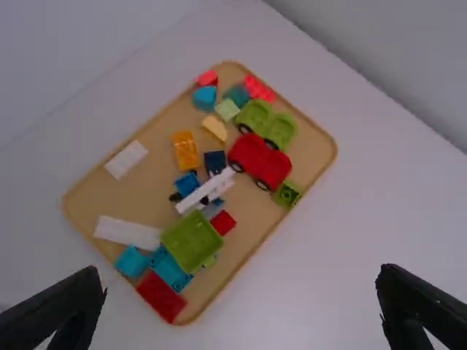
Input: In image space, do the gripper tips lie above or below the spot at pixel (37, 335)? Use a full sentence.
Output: The gripper tips appear above the spot at pixel (37, 335) in the picture.
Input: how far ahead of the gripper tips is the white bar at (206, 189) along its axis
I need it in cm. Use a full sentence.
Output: In the pointing direction, the distance still to close between the jaws and the white bar at (206, 189) is 28.3 centimetres.
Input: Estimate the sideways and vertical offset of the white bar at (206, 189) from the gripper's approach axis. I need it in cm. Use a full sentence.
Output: To line the gripper up with the white bar at (206, 189) in its own frame, it should move 4.8 centimetres to the left and 11.9 centimetres down.
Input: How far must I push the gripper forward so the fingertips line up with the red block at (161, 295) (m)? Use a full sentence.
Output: The approach depth from the fingertips to the red block at (161, 295) is about 0.196 metres.
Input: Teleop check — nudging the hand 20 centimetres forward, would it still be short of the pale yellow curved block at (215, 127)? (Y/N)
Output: Y
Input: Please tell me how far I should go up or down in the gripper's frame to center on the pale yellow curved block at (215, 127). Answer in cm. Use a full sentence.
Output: The up/down move of the end effector in its own frame that lines it up with the pale yellow curved block at (215, 127) is 5.4 centimetres down.
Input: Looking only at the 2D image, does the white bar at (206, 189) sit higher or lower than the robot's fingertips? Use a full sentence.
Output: In the 2D image, the white bar at (206, 189) appears higher than the robot's fingertips.
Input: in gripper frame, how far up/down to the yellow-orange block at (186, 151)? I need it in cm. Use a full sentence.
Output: The gripper's vertical error to the yellow-orange block at (186, 151), expressed in its own frame, is 8.3 centimetres down.
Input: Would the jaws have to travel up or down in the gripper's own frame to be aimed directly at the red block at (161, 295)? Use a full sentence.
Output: For pointing at the red block at (161, 295), the required vertical shift in the gripper frame is down.
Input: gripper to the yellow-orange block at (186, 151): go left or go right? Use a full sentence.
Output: In this image, the yellow-orange block at (186, 151) sits on the gripper's left.
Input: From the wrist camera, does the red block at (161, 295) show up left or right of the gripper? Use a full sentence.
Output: Relative to the end effector, the red block at (161, 295) falls on the left.
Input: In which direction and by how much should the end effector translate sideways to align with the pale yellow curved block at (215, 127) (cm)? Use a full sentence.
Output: The side offset from the fingertips to the pale yellow curved block at (215, 127) works out to 3.8 centimetres to the left.
